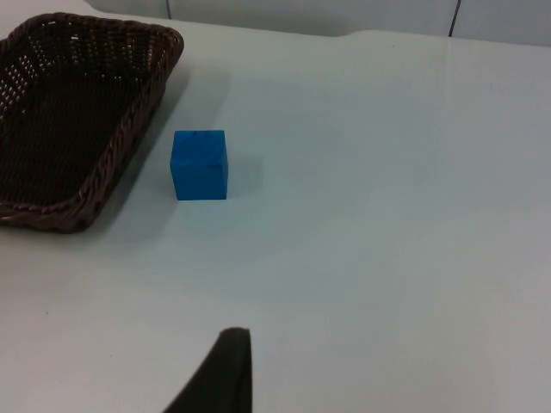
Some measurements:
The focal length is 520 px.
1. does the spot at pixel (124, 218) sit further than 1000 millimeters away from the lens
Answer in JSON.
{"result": false}
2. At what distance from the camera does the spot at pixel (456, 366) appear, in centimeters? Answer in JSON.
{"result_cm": 39.6}
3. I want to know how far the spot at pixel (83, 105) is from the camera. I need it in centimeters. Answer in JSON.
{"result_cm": 56.8}
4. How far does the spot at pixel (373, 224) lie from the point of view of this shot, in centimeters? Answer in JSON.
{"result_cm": 48.4}
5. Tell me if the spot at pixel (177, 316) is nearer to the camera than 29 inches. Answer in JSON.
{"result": true}
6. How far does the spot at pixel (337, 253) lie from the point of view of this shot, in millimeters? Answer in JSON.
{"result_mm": 462}
